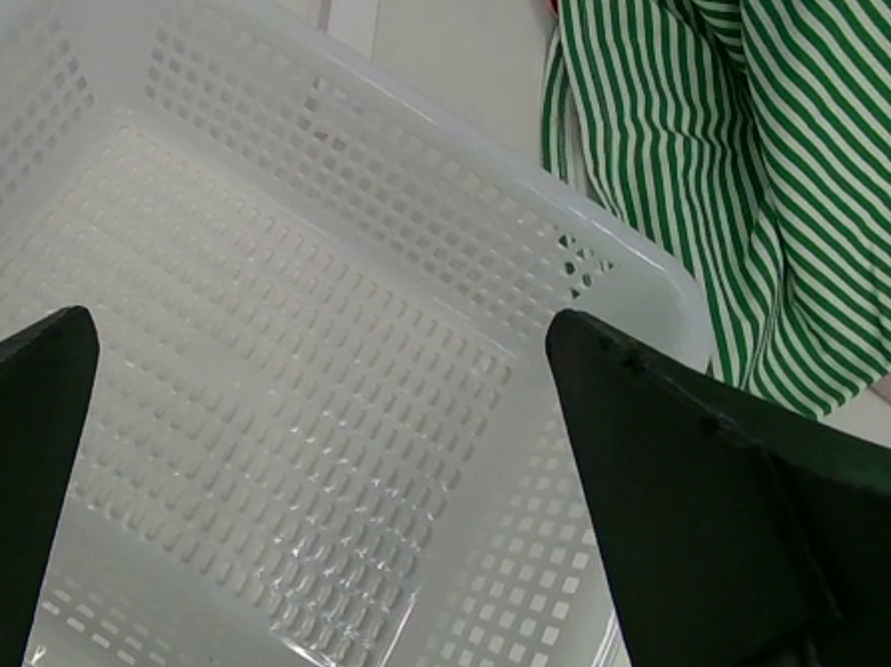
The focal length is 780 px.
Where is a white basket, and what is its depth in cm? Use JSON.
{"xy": [324, 506], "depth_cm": 37.8}
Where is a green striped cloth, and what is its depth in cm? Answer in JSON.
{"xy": [760, 96], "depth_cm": 42.9}
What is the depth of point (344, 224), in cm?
42.2
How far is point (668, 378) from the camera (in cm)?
10.8
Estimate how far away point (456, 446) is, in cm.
40.2
